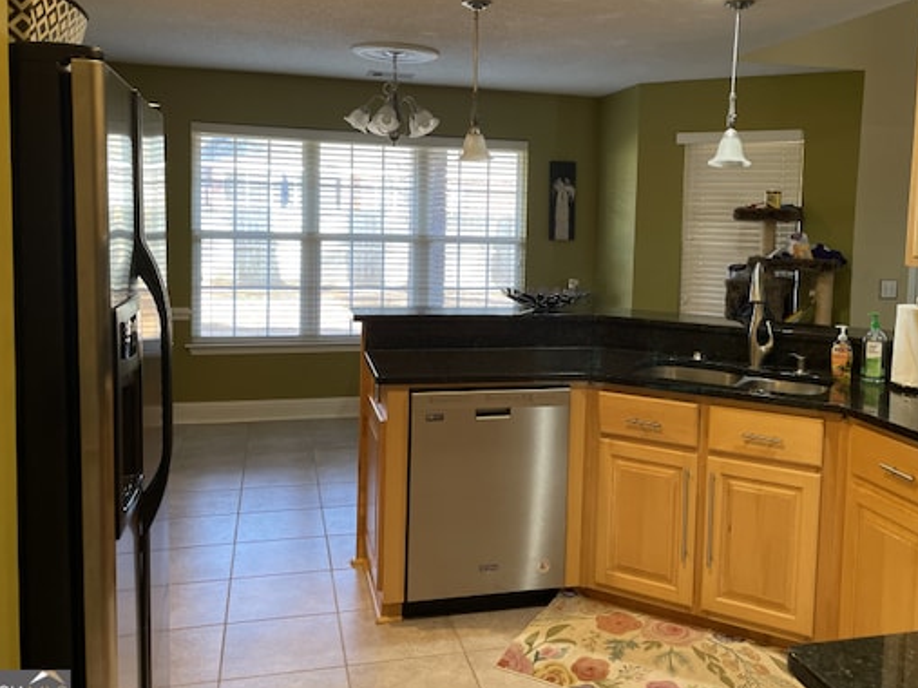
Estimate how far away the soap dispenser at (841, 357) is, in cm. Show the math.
Edges: (841, 325), (841, 381)
Real span ~ 21.2 cm
Span in the image = 381 - 325 = 56 px
Focal length ~ 800 px
Distance from the camera = focal length * real span / span in the image = 800 * 21.2 / 56 = 302.9 cm
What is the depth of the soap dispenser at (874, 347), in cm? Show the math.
Edges: (875, 313), (873, 382)
Real span ~ 25.3 cm
Span in the image = sqrt((875 - 873)**2 + (382 - 313)**2) = 69 px
Distance from the camera = focal length * real span / span in the image = 800 * 25.3 / 69 = 293.3 cm
